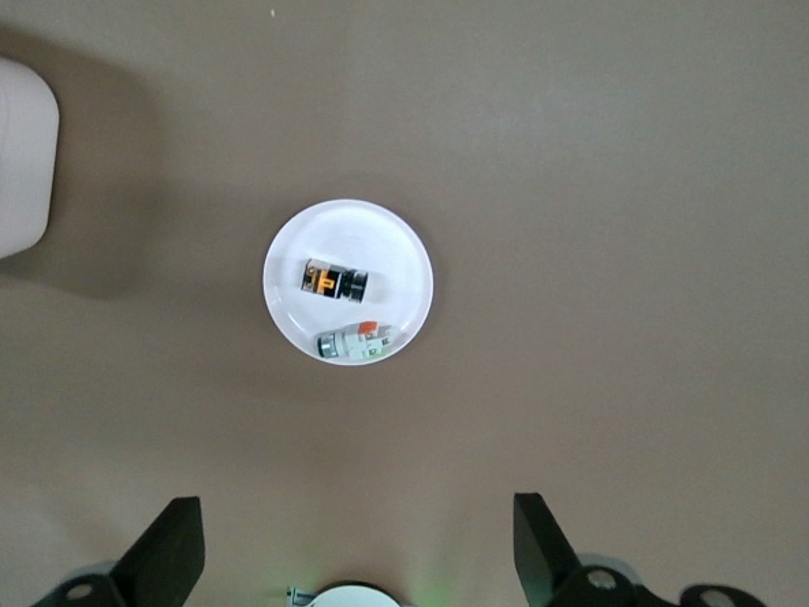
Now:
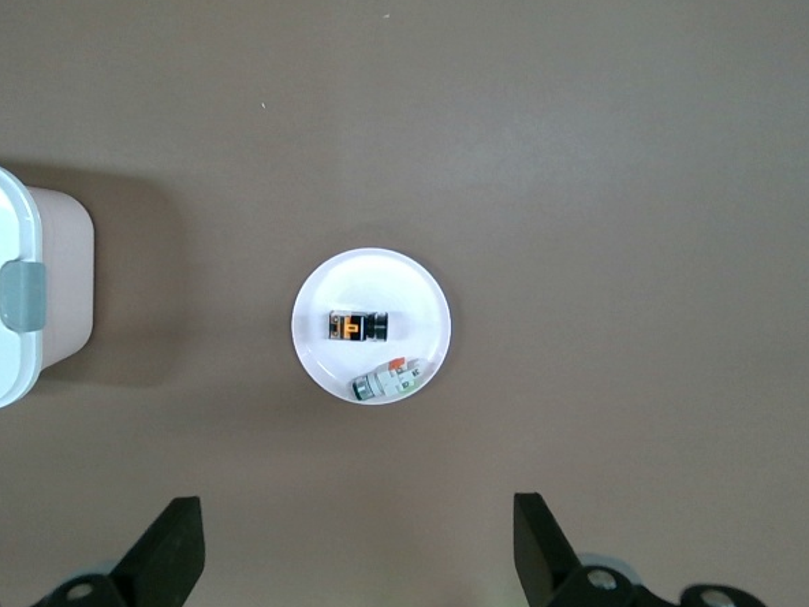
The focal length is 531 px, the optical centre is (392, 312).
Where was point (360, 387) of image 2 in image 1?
[324, 344]
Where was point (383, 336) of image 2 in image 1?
[358, 297]
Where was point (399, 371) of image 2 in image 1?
[369, 336]
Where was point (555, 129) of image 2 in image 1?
[589, 111]
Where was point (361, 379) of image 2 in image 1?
[327, 336]
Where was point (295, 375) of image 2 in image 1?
[260, 317]
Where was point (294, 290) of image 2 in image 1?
[274, 229]
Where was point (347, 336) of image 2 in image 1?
[321, 291]
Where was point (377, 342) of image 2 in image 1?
[352, 302]
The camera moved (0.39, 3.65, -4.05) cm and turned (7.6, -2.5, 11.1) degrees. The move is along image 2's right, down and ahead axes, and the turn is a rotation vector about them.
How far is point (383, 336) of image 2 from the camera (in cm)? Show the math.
Match in image 1: (358, 297)
Lens distortion: small
Without the rotation = (358, 297) rotated by (-7.6, 2.5, -11.1) degrees = (386, 372)
Parallax in y = 372 − 336 = 36 px
Pixels from centre = 372 − 312 = 60 px
Depth = (focal length × move down − pixels from centre × move ahead) / parallax = (531 × 3.65 − 60 × (-4.05)) / 36 = (1938.15 − (-243)) / 36 = 2181.15 / 36 = 60.6 cm
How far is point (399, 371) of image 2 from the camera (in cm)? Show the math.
Match in image 1: (369, 336)
Lens distortion: small
Without the rotation = (369, 336) rotated by (-7.6, 2.5, -11.1) degrees = (404, 409)
Parallax in y = 409 − 371 = 38 px
Pixels from centre = 409 − 312 = 97 px
Depth = (focal length × move down − pixels from centre × move ahead) / parallax = (531 × 3.65 − 97 × (-4.05)) / 38 = (1938.15 − (-392.85)) / 38 = 2331 / 38 = 61.3 cm
